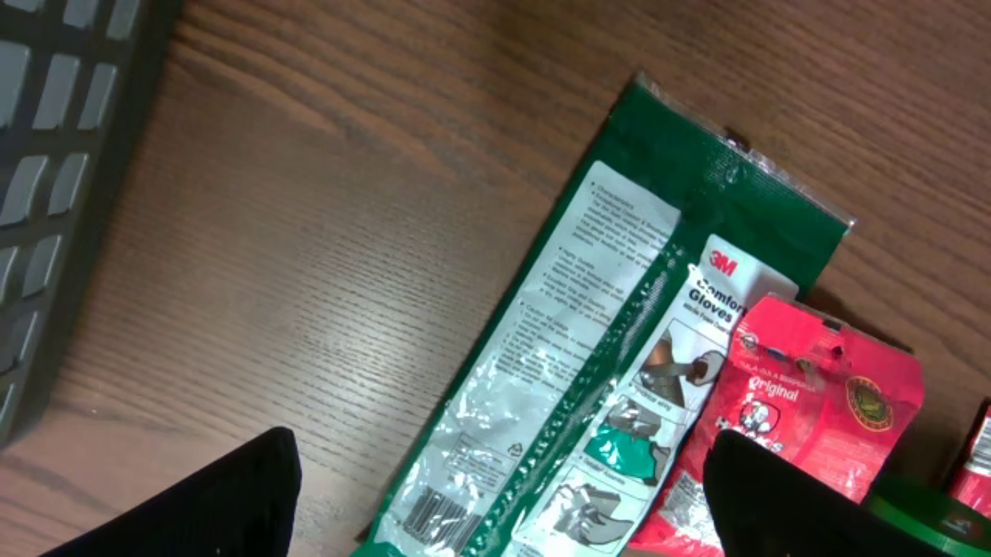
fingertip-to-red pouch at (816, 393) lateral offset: 16.2cm to the right
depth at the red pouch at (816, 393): 25.0cm
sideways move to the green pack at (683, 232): 9.6cm to the right
